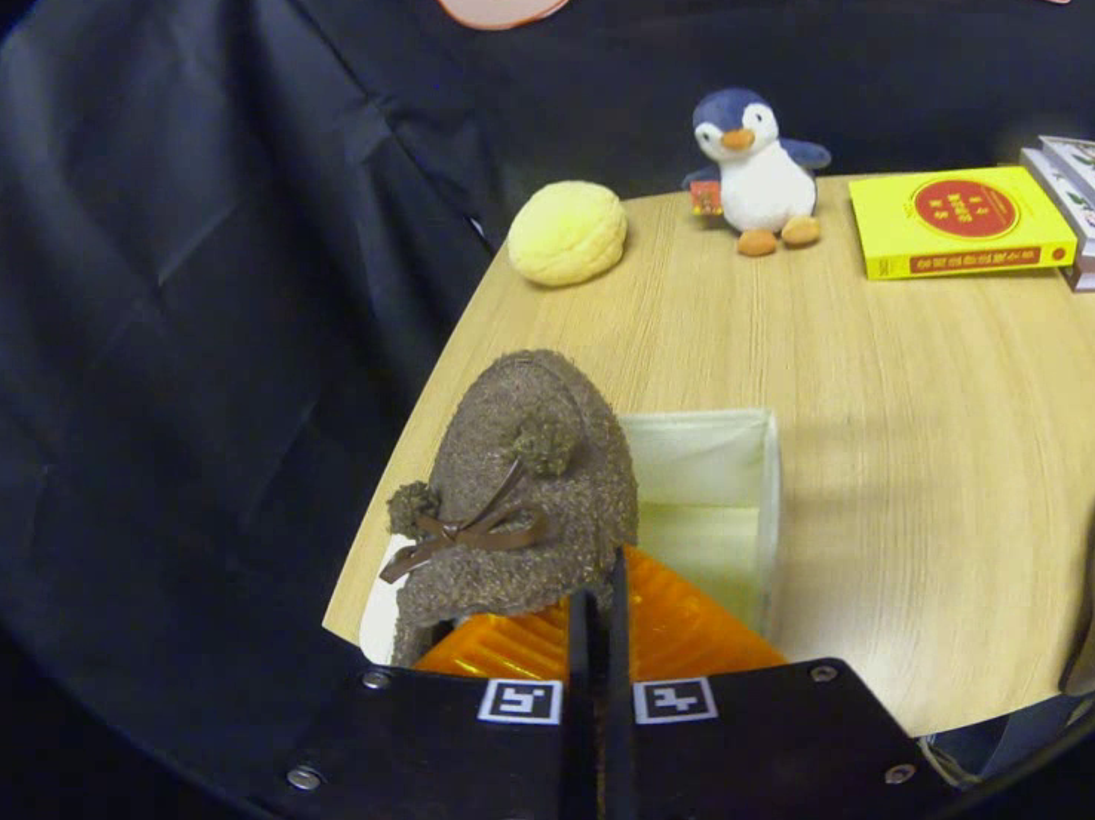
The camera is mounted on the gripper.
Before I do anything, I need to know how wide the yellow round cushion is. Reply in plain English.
0.152 m
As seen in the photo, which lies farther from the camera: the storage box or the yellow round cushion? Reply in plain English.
I think the yellow round cushion.
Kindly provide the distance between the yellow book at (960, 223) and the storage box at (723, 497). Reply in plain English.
I'd say 0.433 m.
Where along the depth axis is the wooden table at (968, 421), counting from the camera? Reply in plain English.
Looks like 0.333 m.
